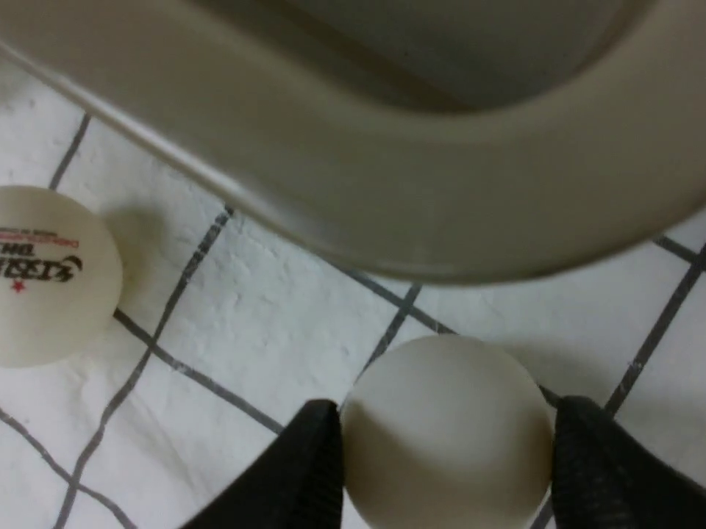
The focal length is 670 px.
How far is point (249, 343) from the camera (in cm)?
15.8
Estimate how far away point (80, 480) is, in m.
0.167
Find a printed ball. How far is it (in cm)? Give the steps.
Position in the image: (29, 256)
Edges: (30, 187), (30, 365)
Apparent span = 365 − 187 = 178 px
Real span ≈ 3.9 cm
Depth = focal length × real span / apparent span = 670 × 3.9 / 178 = 14.7 cm
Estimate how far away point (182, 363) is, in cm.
16.2
